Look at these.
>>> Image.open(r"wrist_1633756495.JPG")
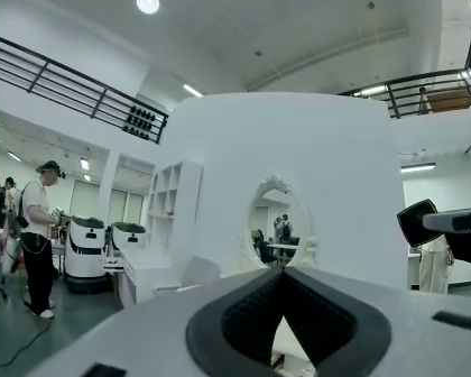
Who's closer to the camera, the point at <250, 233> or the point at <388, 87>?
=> point at <250, 233>
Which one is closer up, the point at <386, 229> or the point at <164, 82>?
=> point at <386, 229>
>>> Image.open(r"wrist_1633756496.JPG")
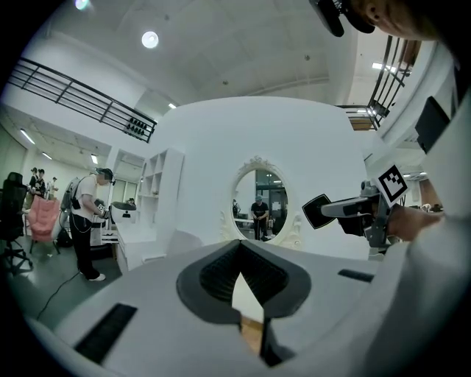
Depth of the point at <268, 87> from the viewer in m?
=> 3.7
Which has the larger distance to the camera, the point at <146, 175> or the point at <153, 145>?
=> point at <153, 145>
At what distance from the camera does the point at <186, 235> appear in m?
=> 1.1
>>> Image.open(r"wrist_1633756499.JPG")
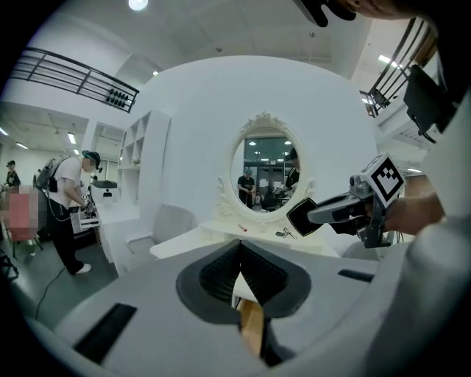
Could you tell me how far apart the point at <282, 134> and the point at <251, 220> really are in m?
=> 0.6
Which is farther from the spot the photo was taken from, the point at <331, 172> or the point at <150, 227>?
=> point at <150, 227>
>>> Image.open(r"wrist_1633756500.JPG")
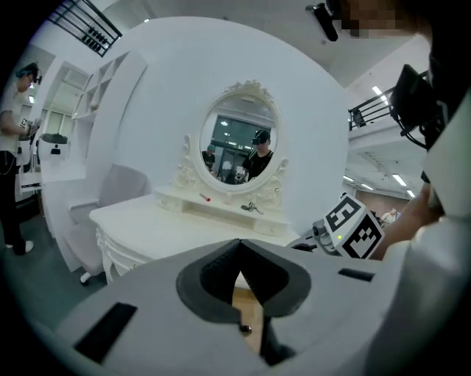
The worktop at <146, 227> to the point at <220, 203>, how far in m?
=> 0.4
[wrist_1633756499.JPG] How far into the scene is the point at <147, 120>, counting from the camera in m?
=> 0.9
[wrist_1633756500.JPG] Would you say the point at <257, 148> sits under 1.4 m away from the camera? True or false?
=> true
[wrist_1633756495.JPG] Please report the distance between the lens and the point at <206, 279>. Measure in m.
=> 1.5
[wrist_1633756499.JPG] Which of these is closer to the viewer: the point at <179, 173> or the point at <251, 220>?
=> point at <251, 220>
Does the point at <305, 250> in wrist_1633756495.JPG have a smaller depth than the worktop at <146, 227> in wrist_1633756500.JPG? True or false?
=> false
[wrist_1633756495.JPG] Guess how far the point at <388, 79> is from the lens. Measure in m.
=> 3.3
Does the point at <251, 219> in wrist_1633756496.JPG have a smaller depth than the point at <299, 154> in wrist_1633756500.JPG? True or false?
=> false
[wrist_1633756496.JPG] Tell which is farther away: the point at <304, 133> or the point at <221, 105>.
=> point at <221, 105>
